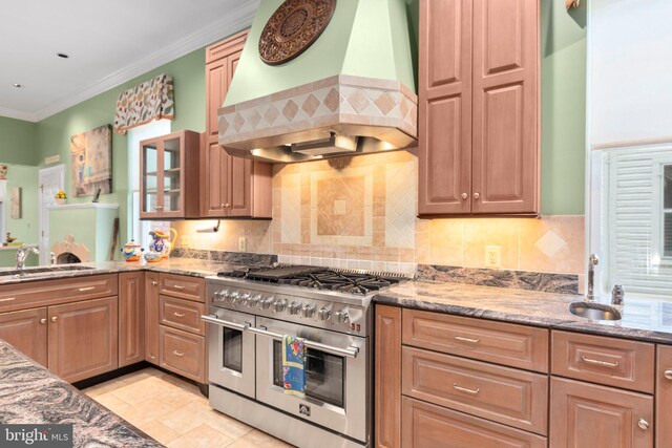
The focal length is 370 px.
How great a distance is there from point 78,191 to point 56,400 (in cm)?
563

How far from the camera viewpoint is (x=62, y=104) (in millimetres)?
5660

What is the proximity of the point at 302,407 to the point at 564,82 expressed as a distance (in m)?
2.37

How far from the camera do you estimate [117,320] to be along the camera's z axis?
3115 mm

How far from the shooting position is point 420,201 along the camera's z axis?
85.2 inches

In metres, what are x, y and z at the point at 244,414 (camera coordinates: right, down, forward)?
(-0.62, 1.28, 2.46)

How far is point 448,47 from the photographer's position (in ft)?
6.81

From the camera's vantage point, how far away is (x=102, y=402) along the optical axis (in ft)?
9.07

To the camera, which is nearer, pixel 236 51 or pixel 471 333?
pixel 471 333

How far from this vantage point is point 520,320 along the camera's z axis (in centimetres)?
156

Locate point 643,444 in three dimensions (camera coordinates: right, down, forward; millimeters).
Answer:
(1127, 809, 1342)

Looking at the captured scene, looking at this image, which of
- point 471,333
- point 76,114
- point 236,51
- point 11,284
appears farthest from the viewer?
point 76,114

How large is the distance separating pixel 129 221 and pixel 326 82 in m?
3.72

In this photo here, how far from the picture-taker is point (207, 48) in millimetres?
3264

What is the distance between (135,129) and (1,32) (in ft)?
4.78

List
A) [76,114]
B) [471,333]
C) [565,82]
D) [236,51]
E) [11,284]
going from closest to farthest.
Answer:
[471,333] < [565,82] < [11,284] < [236,51] < [76,114]

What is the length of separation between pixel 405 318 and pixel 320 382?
2.20ft

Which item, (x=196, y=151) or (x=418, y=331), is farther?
(x=196, y=151)

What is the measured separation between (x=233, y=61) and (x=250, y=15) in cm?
59

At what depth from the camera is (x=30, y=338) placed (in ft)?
8.62

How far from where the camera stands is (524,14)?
6.13 ft

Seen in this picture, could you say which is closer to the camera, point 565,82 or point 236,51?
point 565,82

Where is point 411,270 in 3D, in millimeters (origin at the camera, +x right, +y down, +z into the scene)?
(513, 316, 2498)
